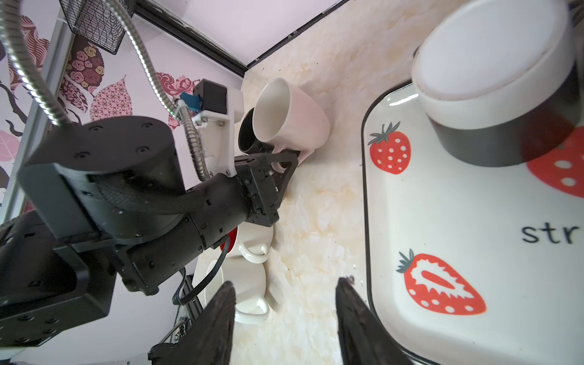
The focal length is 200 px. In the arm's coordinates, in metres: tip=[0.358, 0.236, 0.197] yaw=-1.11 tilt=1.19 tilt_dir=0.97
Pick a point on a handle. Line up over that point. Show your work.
Handle: at (246, 318)
Spot straight below the gripper: (424, 286)
Gap right in the picture ≈ -0.241 m
Gap up in the picture ≈ -0.040 m
Picture right, in the arm's axes = (cos(yaw), sin(yaw)) = (cos(-1.11), sin(-1.11)) = (0.445, -0.896)
Picture up, in the arm's axes = (-sin(yaw), cos(yaw)) = (0.896, 0.445)
Move = gap right · picture right + gap up · picture up = -0.241 · (0.445, -0.896) + (-0.040) · (0.896, 0.445) = (-0.143, 0.198) m
Goal = tip + move = (0.358, 0.236) + (-0.143, 0.198) = (0.215, 0.434) m
Length of the move = √((-0.143)² + 0.198²) = 0.244 m
Already lined up (within 0.02 m)? 0.244 ≥ 0.02, so no
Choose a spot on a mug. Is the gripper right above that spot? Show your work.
Mug: at (290, 123)
Spot straight below the gripper: (424, 286)
Gap right in the picture ≈ -0.073 m
Gap up in the picture ≈ 0.179 m
Picture right, in the arm's axes = (cos(yaw), sin(yaw)) = (cos(-1.11), sin(-1.11)) = (0.445, -0.896)
Picture up, in the arm's axes = (-sin(yaw), cos(yaw)) = (0.896, 0.445)
Move = gap right · picture right + gap up · picture up = -0.073 · (0.445, -0.896) + 0.179 · (0.896, 0.445) = (0.128, 0.145) m
Goal = tip + move = (0.358, 0.236) + (0.128, 0.145) = (0.486, 0.381) m
Length of the move = √(0.128² + 0.145²) = 0.193 m
Lined up (within 0.02 m)? 0.193 ≥ 0.02, so no
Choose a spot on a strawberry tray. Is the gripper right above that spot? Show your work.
Strawberry tray: at (475, 234)
Spot straight below the gripper: (424, 286)
Gap right in the picture ≈ 0.052 m
Gap up in the picture ≈ 0.038 m
Picture right, in the arm's axes = (cos(yaw), sin(yaw)) = (cos(-1.11), sin(-1.11)) = (0.445, -0.896)
Picture up, in the arm's axes = (-sin(yaw), cos(yaw)) = (0.896, 0.445)
Move = gap right · picture right + gap up · picture up = 0.052 · (0.445, -0.896) + 0.038 · (0.896, 0.445) = (0.057, -0.030) m
Goal = tip + move = (0.358, 0.236) + (0.057, -0.030) = (0.415, 0.206) m
Length of the move = √(0.057² + (-0.030)²) = 0.064 m
Lined up (within 0.02 m)? 0.064 ≥ 0.02, so no
